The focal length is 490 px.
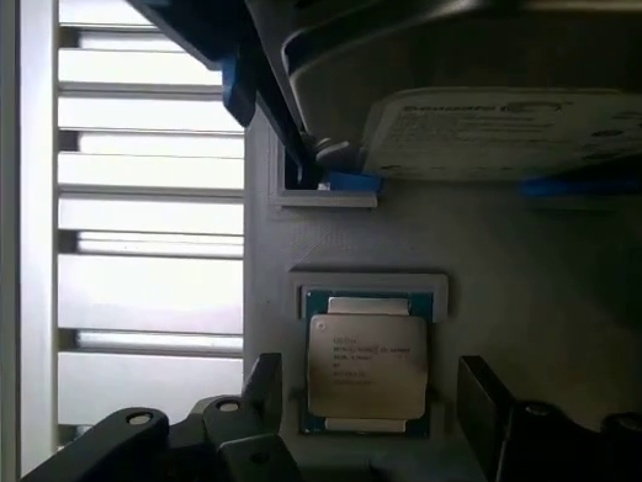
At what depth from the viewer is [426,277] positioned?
173mm

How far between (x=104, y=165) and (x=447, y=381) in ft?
0.52

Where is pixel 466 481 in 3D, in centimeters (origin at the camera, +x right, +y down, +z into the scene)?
(5.6, 9.3, 18.8)

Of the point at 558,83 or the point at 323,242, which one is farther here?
the point at 323,242

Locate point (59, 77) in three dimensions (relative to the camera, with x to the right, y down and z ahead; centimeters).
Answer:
(-10.3, -6.5, 19.0)

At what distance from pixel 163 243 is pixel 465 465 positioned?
0.479 feet

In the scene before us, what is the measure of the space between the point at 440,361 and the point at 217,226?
100mm

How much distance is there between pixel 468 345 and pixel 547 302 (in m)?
0.03

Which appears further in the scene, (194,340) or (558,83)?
(194,340)

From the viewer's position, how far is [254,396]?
0.379 feet

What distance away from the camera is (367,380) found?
172 millimetres

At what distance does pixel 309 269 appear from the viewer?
0.601 feet

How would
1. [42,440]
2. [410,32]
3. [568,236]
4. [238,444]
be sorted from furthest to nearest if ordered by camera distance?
[42,440] → [568,236] → [238,444] → [410,32]

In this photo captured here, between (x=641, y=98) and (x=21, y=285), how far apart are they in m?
0.21

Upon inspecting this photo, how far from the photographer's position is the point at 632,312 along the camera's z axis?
179 millimetres

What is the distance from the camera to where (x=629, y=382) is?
0.18m

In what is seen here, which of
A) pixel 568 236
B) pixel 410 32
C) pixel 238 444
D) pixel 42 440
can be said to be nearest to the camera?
pixel 410 32

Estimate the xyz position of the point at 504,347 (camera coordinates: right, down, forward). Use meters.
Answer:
(0.070, 0.040, 0.183)

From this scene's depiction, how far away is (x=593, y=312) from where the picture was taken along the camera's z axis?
0.18 m

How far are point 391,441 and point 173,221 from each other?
12.1 cm

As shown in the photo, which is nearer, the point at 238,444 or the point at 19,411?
the point at 238,444

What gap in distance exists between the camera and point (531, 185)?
173 millimetres

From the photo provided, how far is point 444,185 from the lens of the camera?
18.0 cm
